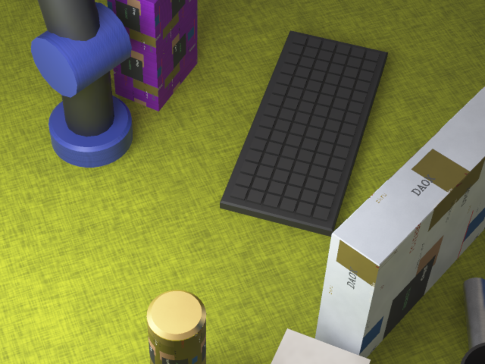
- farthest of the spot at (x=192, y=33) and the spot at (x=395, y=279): the spot at (x=192, y=33)
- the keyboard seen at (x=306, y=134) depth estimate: 4.0 ft
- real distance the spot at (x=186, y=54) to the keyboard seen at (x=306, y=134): 0.6 ft
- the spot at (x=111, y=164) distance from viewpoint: 3.9 ft
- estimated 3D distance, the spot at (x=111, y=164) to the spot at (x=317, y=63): 1.0 ft
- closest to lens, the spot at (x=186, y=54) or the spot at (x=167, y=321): the spot at (x=167, y=321)
